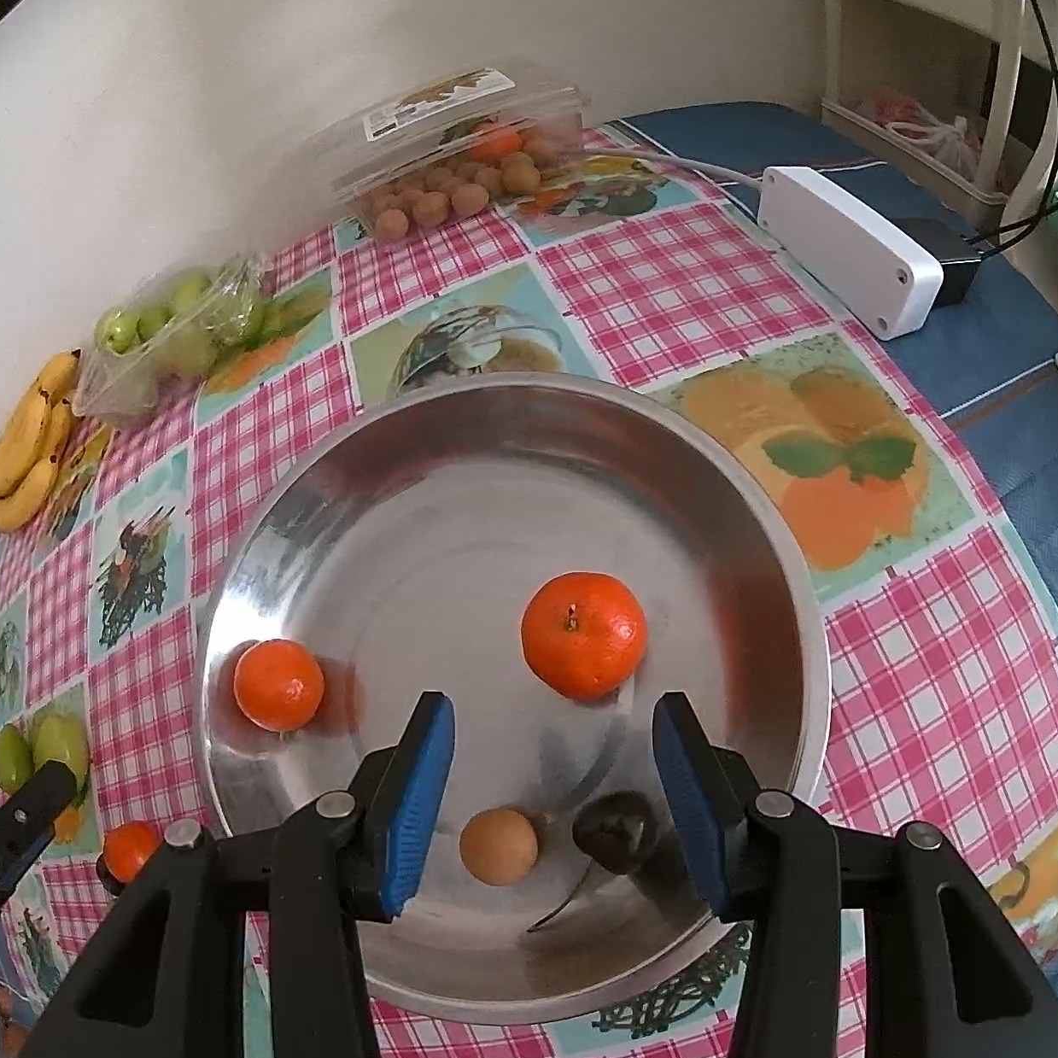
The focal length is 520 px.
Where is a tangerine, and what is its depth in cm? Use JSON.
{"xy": [582, 630], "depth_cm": 15.6}
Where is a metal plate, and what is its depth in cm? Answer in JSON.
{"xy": [402, 552], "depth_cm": 21.8}
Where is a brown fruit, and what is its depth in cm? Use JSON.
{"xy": [468, 198], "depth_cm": 29.8}
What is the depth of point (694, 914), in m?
0.12
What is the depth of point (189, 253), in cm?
32.3
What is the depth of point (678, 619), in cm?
18.3
